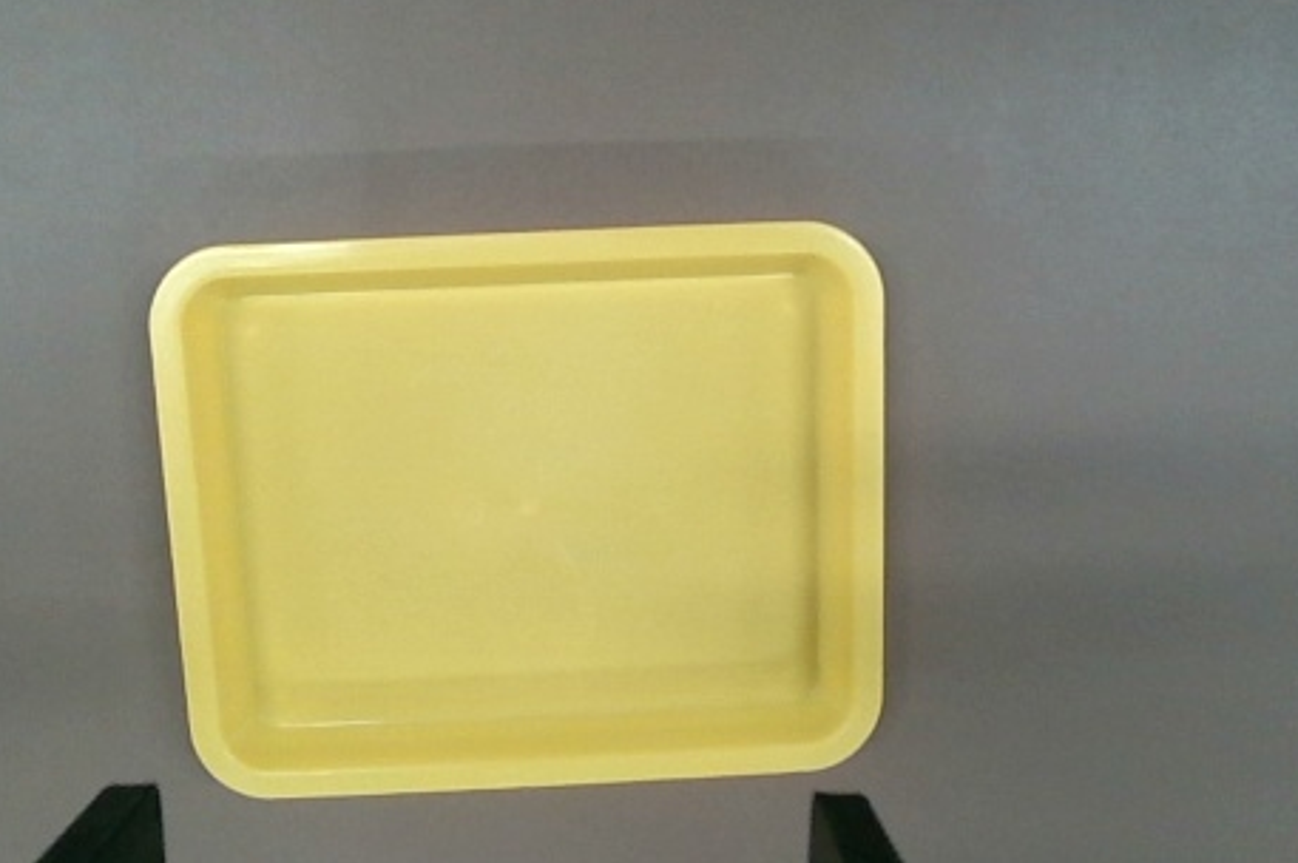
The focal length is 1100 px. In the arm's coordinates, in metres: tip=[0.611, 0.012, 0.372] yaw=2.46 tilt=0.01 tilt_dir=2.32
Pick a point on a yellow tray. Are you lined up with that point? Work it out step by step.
Yellow tray: pixel (524, 501)
Going straight down, the gripper lands at: (534, 452)
Error right in the picture ~ -0.005 m
Error up in the picture ~ -0.024 m
Picture right, in the arm's axes = (cos(yaw), sin(yaw)) = (cos(2.46), sin(2.46)) = (-0.777, 0.630)
Picture up, in the arm's axes = (-sin(yaw), cos(yaw)) = (-0.630, -0.777)
Move = error right * picture right + error up * picture up = -0.005 * (-0.777, 0.630) + (-0.024) * (-0.630, -0.777) = (0.019, 0.015) m
Target = tip + move = (0.611, 0.012) + (0.019, 0.015) = (0.630, 0.027) m
Length of the move = sqrt(0.019**2 + 0.015**2) = 0.024 m
Lined up (within 0.02 m)? 0.024 >= 0.02, so no
